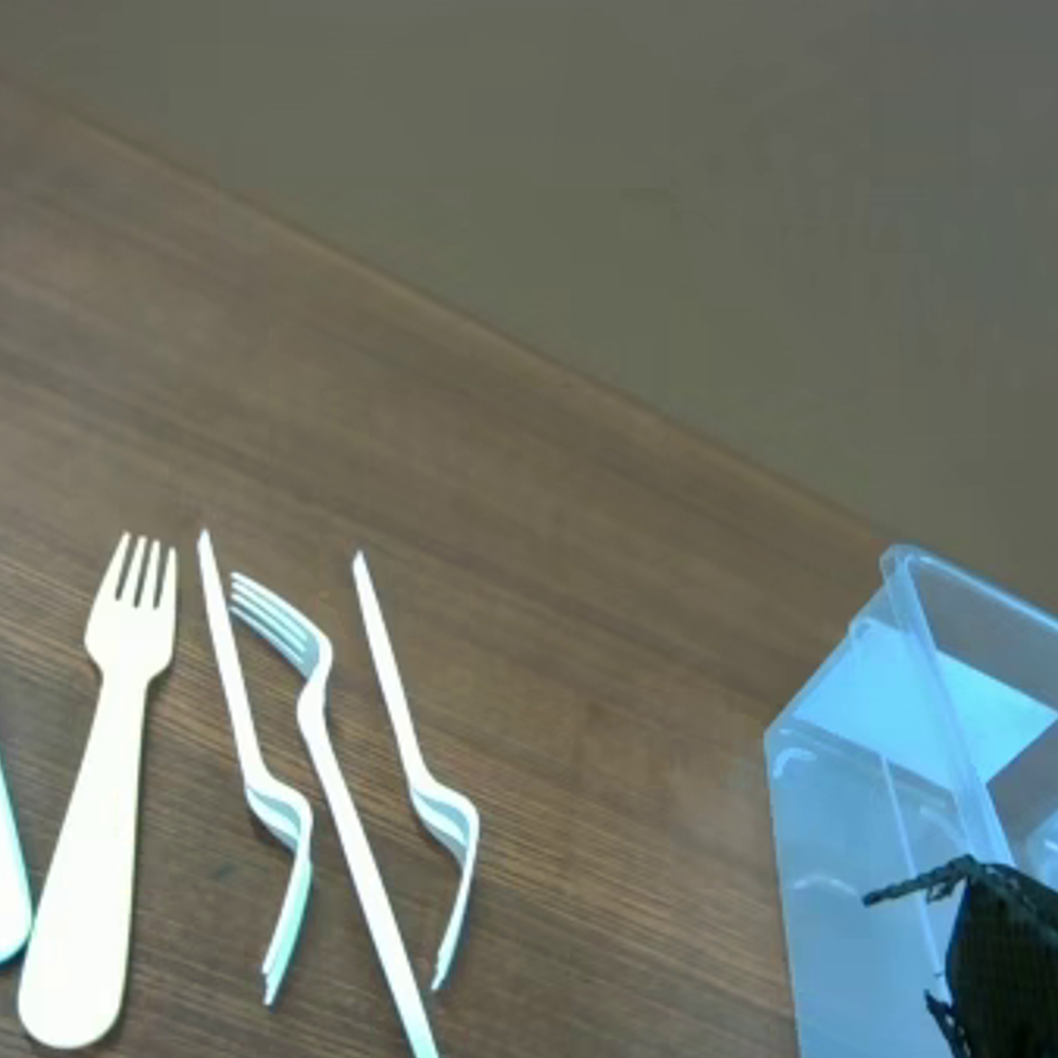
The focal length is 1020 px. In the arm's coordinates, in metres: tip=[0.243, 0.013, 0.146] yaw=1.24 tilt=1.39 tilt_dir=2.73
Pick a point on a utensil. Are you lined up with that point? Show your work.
Utensil: pixel (76, 962)
Going straight down, the gripper lands: below the picture
Gap right in the picture ≈ -0.025 m
Gap up in the picture ≈ 0.073 m
Picture right, in the arm's axes = (cos(yaw), sin(yaw)) = (cos(1.24), sin(1.24)) = (0.325, 0.946)
Picture up, in the arm's axes = (-sin(yaw), cos(yaw)) = (-0.946, 0.325)
Move = gap right · picture right + gap up · picture up = -0.025 · (0.325, 0.946) + 0.073 · (-0.946, 0.325) = (-0.077, 0.000) m
Target = tip + move = (0.243, 0.013) + (-0.077, 0.000) = (0.166, 0.013) m
Length of the move = √((-0.077)² + 0.000²) = 0.077 m
Lined up (within 0.02 m)? 0.077 ≥ 0.02, so no
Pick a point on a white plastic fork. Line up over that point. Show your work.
White plastic fork: pixel (277, 802)
Going straight down, the gripper lands: below the picture
Gap right in the picture ≈ 0.013 m
Gap up in the picture ≈ 0.130 m
Picture right, in the arm's axes = (cos(yaw), sin(yaw)) = (cos(1.24), sin(1.24)) = (0.325, 0.946)
Picture up, in the arm's axes = (-sin(yaw), cos(yaw)) = (-0.946, 0.325)
Move = gap right · picture right + gap up · picture up = 0.013 · (0.325, 0.946) + 0.130 · (-0.946, 0.325) = (-0.119, 0.055) m
Target = tip + move = (0.243, 0.013) + (-0.119, 0.055) = (0.124, 0.068) m
Length of the move = √((-0.119)² + 0.055²) = 0.131 m
Lined up before the move (within 0.02 m)? 0.131 ≥ 0.02, so no
